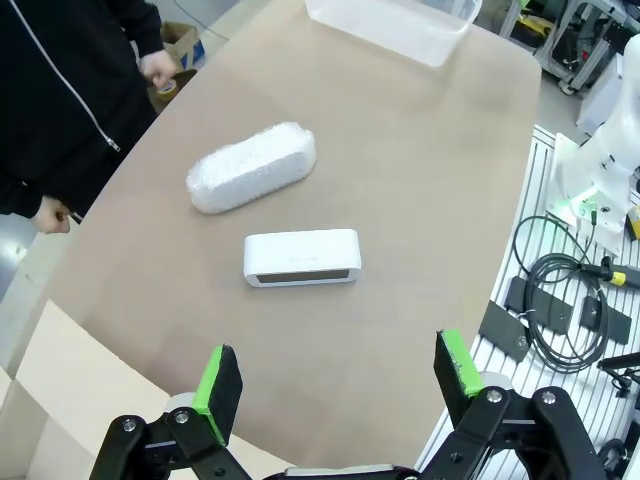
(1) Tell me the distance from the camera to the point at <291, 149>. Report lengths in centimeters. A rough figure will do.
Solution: ~44 centimetres.
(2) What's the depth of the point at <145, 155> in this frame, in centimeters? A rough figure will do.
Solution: ~53 centimetres.
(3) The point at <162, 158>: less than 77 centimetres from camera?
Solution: Yes.
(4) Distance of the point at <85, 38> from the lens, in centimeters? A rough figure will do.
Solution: ~44 centimetres.
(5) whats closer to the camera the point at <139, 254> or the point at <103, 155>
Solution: The point at <139, 254>.
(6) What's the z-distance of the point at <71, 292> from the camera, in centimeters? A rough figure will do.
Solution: ~46 centimetres.
